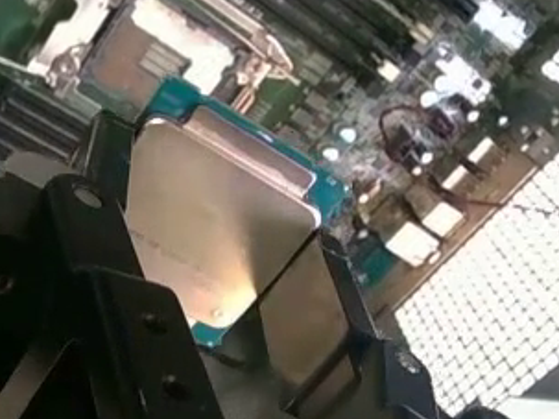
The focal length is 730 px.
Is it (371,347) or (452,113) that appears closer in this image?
(371,347)

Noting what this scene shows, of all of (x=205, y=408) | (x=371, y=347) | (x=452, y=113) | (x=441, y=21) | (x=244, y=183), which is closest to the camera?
(x=205, y=408)

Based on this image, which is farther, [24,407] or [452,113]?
[452,113]

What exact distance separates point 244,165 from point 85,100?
0.21 meters

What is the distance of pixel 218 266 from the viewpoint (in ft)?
0.51

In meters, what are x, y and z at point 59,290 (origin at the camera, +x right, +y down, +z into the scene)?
(-0.028, 0.010, 0.091)

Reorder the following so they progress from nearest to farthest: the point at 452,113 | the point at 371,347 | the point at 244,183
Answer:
the point at 371,347
the point at 244,183
the point at 452,113

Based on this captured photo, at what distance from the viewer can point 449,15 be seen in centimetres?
34.1

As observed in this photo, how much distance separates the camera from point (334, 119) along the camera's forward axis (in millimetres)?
357

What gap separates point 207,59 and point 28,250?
239 mm

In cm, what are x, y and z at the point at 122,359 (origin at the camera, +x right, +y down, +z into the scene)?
(-1.7, 1.6, 7.7)

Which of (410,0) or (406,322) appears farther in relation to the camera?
(406,322)

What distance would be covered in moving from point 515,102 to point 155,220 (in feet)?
0.88

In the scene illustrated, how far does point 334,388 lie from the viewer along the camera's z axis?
12.2 cm

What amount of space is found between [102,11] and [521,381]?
0.23 m

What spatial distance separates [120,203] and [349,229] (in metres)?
0.28

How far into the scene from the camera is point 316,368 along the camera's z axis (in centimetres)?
12.9

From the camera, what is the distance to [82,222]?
10.2 cm

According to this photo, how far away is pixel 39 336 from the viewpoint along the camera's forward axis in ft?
0.30

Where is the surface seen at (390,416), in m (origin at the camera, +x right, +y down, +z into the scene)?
(0.015, 0.028, 0.101)

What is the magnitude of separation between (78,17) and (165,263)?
18.5cm

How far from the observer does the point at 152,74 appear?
1.076 ft

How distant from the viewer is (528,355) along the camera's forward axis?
0.30 meters
